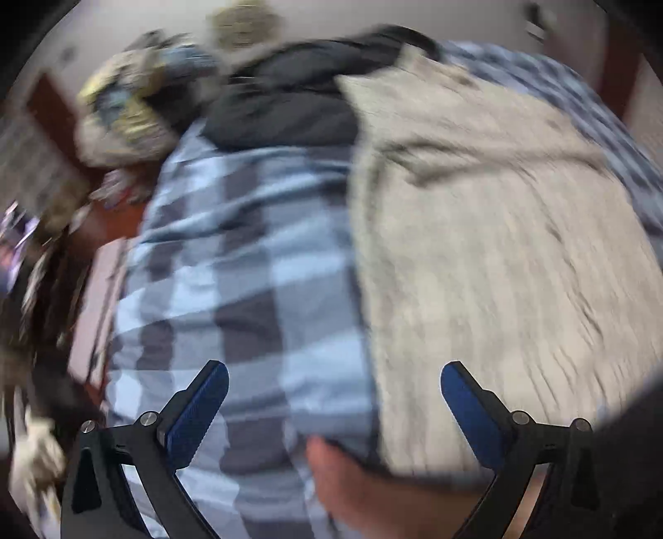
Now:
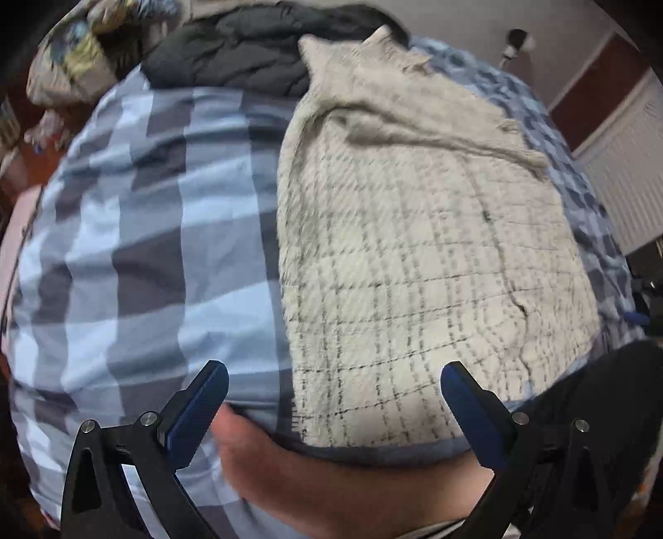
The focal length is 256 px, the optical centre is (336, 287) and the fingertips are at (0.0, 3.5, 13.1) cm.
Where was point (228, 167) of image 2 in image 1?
[306, 225]
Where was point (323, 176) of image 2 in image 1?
[394, 223]
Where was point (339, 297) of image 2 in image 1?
[420, 339]
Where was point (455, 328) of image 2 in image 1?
[530, 357]
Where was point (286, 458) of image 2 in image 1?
[373, 483]
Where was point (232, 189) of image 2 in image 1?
[314, 247]
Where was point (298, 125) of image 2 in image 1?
[362, 176]
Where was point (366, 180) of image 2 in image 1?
[434, 220]
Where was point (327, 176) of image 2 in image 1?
[398, 222]
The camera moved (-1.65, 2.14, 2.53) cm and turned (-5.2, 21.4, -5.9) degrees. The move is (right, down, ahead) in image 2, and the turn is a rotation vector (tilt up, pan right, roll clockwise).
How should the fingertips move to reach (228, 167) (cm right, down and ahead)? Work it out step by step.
Match in image 1: (306, 225)
Lens distortion: too large to triangulate
Depth by eye ≈ 23.4 cm
Right of the camera ≈ -11.6 cm
Down from the camera ≈ -12.8 cm
Offset = (right, down, depth) - fingertips = (-11.6, -12.8, 23.4) - (0.0, 3.5, 13.1) = (-11.6, -16.3, 10.3) cm
Is that point where the fingertips would close? no
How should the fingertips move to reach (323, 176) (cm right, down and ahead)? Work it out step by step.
Match in image 1: (394, 223)
Lens distortion: too large to triangulate
Depth by eye ≈ 24.2 cm
Right of the camera ≈ -1.4 cm
Down from the camera ≈ -11.3 cm
Offset = (right, down, depth) - fingertips = (-1.4, -11.3, 24.2) - (0.0, 3.5, 13.1) = (-1.4, -14.8, 11.1) cm
Is that point where the fingertips would close? no
